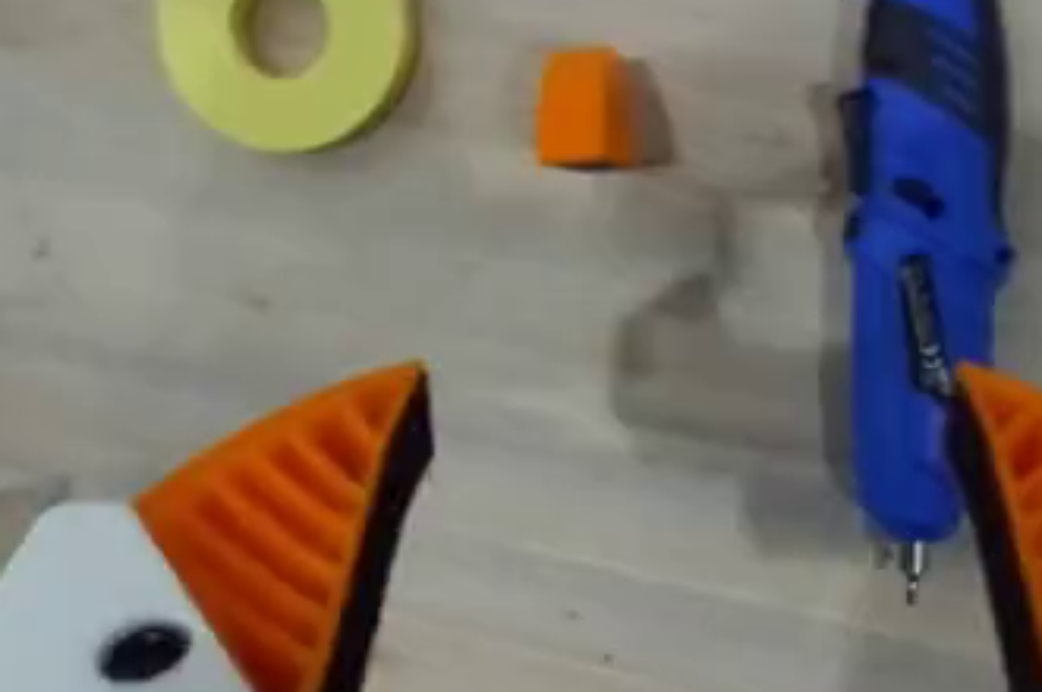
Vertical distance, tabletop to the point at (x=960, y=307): 4.0 centimeters
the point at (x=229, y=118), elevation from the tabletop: 1.6 centimeters
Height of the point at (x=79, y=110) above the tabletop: 0.0 centimeters
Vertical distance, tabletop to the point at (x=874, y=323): 3.7 centimeters
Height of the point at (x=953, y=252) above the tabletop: 4.0 centimeters
